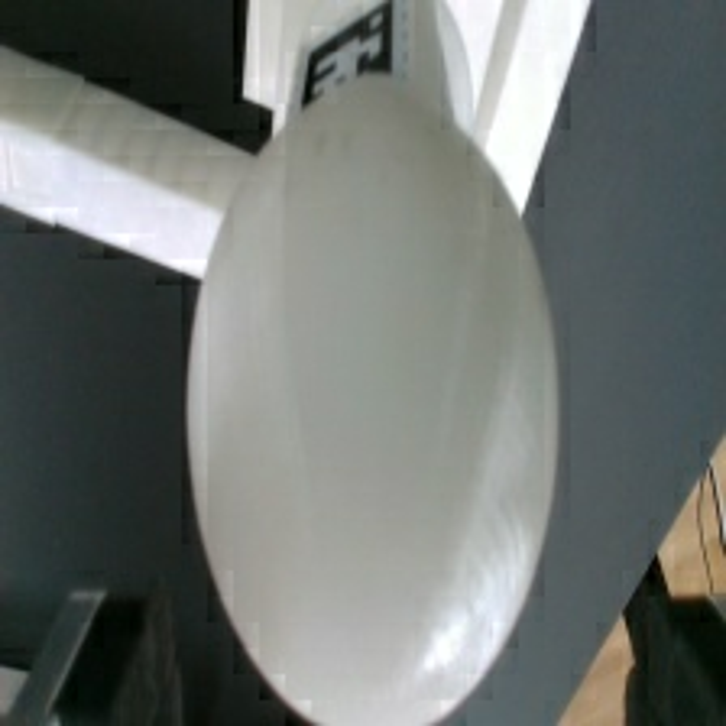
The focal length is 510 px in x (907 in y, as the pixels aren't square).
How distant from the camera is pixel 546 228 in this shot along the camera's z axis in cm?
23.2

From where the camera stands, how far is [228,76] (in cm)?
20.6

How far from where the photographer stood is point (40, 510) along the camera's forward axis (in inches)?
11.62

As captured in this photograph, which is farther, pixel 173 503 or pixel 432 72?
pixel 173 503

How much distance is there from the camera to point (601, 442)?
28.2 cm

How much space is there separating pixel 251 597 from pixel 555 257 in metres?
0.202

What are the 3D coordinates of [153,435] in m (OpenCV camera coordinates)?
(-0.115, 0.024, 0.276)

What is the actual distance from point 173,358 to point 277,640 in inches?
8.23

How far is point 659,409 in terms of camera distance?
0.274 metres

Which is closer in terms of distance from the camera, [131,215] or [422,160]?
[422,160]

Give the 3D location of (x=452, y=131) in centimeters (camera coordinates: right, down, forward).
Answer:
(1.3, -2.0, 7.9)

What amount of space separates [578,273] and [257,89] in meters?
0.153

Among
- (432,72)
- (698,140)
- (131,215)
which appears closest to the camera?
(432,72)

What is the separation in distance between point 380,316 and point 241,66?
0.525ft

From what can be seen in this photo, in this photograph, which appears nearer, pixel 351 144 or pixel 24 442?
pixel 351 144

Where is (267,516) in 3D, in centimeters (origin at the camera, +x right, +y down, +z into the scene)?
(-1.3, 1.2, 6.8)

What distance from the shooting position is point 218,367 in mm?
73

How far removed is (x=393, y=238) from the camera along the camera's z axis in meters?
0.069

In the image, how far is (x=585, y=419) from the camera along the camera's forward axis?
0.903ft

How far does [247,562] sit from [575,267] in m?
0.208

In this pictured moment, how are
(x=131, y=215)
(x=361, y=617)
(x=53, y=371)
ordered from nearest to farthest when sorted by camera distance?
(x=361, y=617), (x=131, y=215), (x=53, y=371)

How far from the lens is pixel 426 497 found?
65 millimetres
